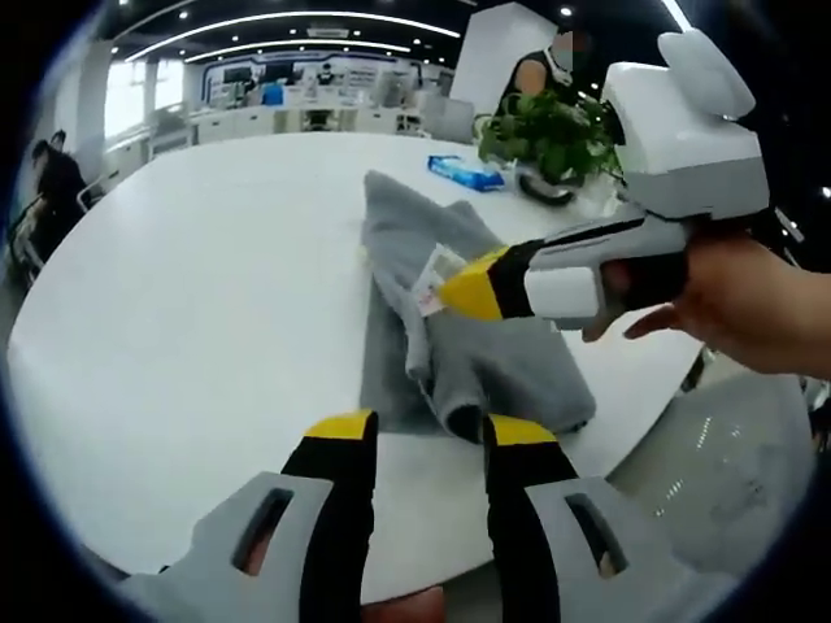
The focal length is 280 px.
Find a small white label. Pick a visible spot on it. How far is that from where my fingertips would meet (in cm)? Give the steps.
Where the fingertips would meet: pixel (422, 406), depth ≈ 12.4 cm
Small white label: pixel (446, 265), depth ≈ 16.1 cm
Forward = object depth − fingertip depth = 16.1 − 12.4 = 3.7 cm
Right of the fingertips ≈ 1.3 cm
Down from the fingertips ≈ -7.1 cm
Distance = √(forward² + right² + down²) = √(3.7² + 1.3² + (-7.1)²) = 8.1 cm
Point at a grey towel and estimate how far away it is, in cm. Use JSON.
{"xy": [529, 369], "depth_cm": 20.7}
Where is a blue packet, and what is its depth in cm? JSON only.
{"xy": [451, 168], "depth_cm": 58.3}
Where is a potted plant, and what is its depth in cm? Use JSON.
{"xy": [558, 143], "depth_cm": 48.5}
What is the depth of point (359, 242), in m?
0.313
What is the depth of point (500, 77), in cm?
240.9
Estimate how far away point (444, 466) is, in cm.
14.6
